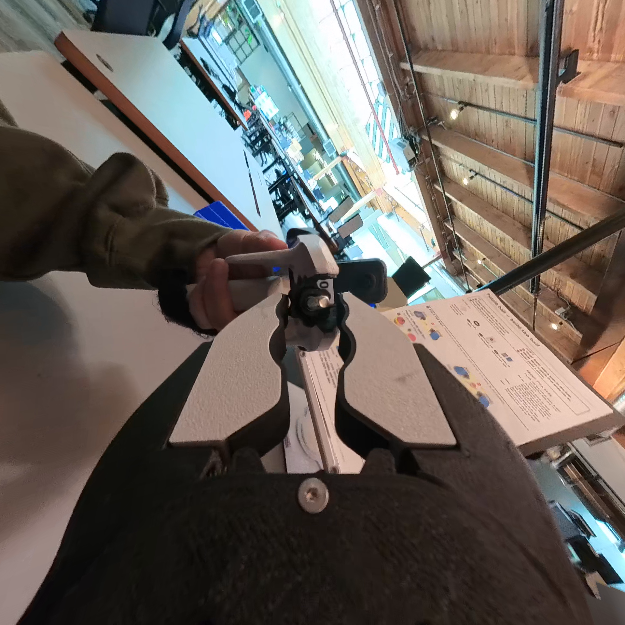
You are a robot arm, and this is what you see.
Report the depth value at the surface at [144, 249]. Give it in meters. 0.2 metres.
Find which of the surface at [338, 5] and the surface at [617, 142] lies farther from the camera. The surface at [338, 5].
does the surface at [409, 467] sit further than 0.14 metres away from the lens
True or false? False.
